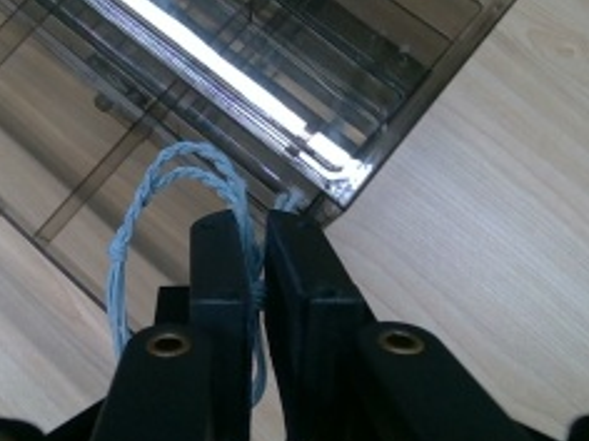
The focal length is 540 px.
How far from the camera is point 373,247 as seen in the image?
30.3cm

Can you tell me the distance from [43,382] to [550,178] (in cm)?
29.5

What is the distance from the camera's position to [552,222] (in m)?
0.321

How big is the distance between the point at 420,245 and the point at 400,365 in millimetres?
243

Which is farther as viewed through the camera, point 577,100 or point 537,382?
point 577,100

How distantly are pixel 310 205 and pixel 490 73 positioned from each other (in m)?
0.189

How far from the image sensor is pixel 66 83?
29.5cm

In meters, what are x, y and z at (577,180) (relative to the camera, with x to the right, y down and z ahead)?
(0.154, -0.022, 0.329)

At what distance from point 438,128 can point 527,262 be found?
87 millimetres

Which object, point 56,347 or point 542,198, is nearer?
point 56,347

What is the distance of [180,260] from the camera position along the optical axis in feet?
0.938

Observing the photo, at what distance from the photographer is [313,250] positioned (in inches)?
3.60

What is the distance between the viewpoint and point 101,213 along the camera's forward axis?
283 mm

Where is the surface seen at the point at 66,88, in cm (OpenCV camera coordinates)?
(-13.1, -7.6, 29.5)

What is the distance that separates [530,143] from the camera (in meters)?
0.329

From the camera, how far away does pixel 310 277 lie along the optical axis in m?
0.082

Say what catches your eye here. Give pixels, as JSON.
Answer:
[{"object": "cord", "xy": [121, 262]}]

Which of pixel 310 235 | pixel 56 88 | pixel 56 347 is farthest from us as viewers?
pixel 56 88
